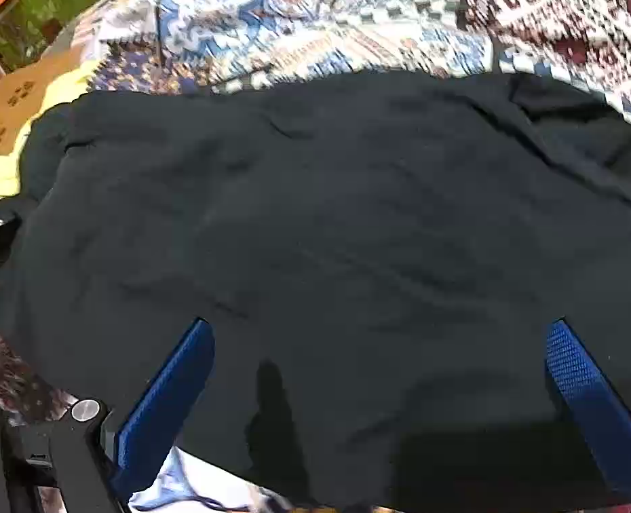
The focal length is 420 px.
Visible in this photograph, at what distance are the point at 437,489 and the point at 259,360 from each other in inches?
3.02

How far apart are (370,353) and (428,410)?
0.029 meters

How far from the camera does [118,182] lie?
7.33 inches

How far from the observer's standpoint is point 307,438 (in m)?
0.136

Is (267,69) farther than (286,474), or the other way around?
(267,69)

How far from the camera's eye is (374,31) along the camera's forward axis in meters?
0.285

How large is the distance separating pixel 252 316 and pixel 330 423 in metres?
0.049

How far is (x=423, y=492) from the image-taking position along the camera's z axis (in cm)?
12.0

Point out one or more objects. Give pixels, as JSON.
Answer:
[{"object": "large black garment", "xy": [376, 248]}]

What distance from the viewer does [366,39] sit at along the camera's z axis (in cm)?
28.0

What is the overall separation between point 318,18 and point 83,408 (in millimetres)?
463

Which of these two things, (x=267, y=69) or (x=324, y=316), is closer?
(x=324, y=316)

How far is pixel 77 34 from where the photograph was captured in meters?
0.846

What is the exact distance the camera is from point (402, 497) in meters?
0.121

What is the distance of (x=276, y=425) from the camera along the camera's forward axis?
5.52 inches

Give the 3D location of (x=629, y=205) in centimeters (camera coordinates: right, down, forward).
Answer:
(14.1, -2.0, 14.9)

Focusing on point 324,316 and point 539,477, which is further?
point 324,316

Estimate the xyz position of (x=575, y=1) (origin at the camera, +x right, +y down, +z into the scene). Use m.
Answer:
(0.242, -0.240, 0.286)
